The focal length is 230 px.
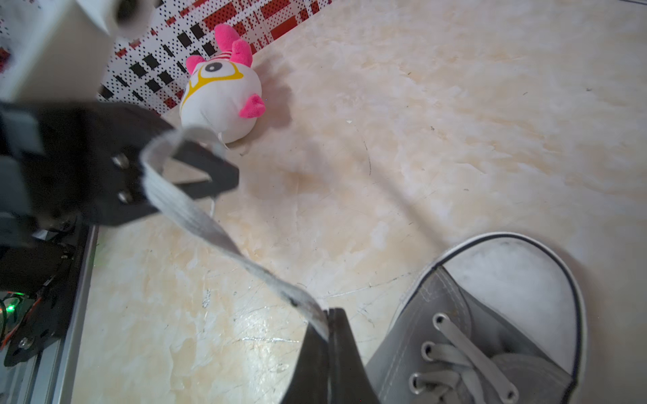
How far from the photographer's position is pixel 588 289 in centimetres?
14.6

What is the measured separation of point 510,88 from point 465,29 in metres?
0.129

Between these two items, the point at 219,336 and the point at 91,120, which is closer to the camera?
the point at 91,120

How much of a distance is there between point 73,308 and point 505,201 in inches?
18.84

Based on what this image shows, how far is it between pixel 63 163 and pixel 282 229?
0.529 feet

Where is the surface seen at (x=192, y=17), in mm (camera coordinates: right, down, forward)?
(-270, -341, 456)

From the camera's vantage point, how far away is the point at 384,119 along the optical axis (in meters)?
0.275

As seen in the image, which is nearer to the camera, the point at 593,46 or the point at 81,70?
the point at 81,70

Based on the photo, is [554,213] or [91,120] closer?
[91,120]

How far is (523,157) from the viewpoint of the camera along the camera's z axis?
201 millimetres

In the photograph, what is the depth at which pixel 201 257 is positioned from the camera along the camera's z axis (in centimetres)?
25.6

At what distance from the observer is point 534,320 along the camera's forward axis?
118 mm

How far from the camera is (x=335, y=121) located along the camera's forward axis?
0.300 metres

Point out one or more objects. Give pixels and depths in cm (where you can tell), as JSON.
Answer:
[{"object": "pale grey lace", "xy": [210, 228]}, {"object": "shoe", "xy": [490, 332], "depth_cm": 11.9}]

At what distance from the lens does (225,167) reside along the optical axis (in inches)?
6.24

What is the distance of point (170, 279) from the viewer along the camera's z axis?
10.04 inches

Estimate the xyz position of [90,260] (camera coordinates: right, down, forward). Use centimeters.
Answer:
(-32.4, 8.0, 31.0)

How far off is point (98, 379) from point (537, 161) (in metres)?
0.451
